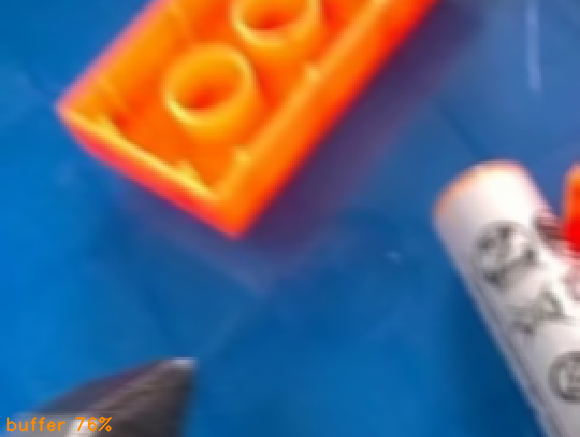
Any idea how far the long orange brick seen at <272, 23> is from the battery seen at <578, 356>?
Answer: Roughly 7.3 cm.
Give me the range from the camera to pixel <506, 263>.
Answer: Roughly 10.1 cm.
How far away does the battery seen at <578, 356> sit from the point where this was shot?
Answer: Roughly 9.3 cm.
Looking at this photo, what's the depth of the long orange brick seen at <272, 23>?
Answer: Roughly 14.0 cm.
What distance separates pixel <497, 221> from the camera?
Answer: Roughly 10.3 cm.
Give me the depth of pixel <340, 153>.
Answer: Roughly 13.4 cm.
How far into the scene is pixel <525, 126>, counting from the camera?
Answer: Roughly 12.8 cm.
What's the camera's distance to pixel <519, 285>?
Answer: Roughly 9.9 cm.
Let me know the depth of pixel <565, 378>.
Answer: Roughly 9.3 cm.
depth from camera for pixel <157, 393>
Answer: Roughly 8.8 cm.
